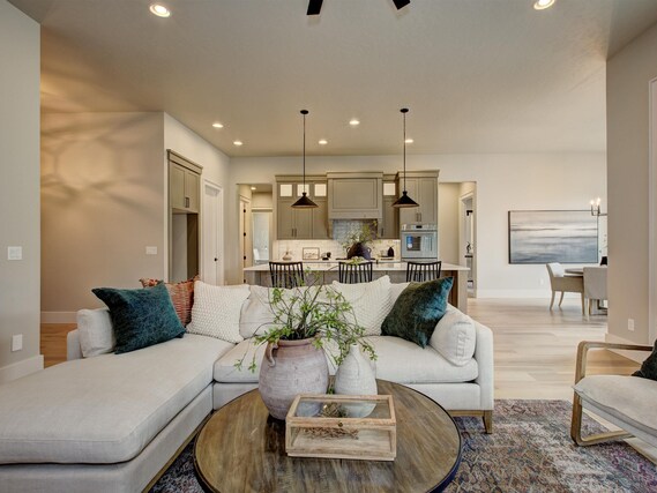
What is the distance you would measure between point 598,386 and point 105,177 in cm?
576

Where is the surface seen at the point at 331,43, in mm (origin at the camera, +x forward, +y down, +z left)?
(3171, -1909, -38)

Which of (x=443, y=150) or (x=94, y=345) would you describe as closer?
(x=94, y=345)

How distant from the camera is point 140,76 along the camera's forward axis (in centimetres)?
387

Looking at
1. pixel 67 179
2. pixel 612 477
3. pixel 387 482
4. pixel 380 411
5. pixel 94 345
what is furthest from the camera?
pixel 67 179

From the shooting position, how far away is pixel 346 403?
3.94 ft

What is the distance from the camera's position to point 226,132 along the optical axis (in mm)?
5755

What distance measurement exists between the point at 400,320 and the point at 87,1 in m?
3.44

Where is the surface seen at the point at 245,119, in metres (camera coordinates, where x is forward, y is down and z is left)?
(5.13, -1.91, 1.24)

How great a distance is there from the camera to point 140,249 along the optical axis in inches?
192

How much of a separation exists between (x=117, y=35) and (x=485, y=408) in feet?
13.8

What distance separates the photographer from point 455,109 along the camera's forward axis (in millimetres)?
4676

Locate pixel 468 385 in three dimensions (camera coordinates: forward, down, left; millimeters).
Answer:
(1971, 823, -833)

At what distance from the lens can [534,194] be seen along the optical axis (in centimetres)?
695

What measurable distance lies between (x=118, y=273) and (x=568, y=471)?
5.35 metres

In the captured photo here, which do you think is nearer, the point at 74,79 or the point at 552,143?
the point at 74,79

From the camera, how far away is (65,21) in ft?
9.76

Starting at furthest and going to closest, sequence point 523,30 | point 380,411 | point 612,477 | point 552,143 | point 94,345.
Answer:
point 552,143
point 523,30
point 94,345
point 612,477
point 380,411

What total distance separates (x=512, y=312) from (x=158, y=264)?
18.3ft

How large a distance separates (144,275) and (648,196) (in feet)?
19.4

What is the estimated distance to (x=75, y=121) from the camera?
193 inches

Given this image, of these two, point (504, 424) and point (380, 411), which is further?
point (504, 424)

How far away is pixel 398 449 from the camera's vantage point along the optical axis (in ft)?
3.58
